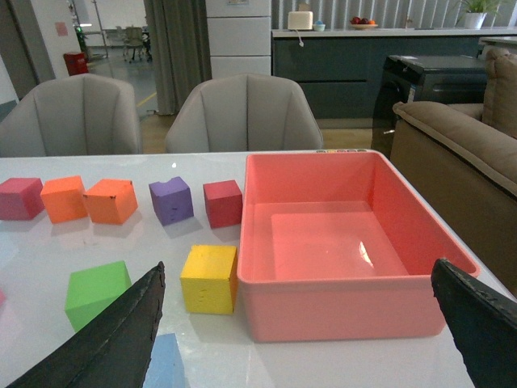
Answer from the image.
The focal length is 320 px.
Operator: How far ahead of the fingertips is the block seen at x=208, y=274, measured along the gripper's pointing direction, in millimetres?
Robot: about 207 millimetres
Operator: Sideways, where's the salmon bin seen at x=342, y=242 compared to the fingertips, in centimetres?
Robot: 12.7 centimetres right
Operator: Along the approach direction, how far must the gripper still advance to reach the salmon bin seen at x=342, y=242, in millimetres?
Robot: about 343 millimetres
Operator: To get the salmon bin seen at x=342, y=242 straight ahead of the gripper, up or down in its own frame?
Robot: down
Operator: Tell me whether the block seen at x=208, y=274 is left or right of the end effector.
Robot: left
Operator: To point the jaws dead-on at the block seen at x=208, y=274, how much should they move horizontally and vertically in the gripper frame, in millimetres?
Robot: 68 millimetres left, then 198 millimetres down
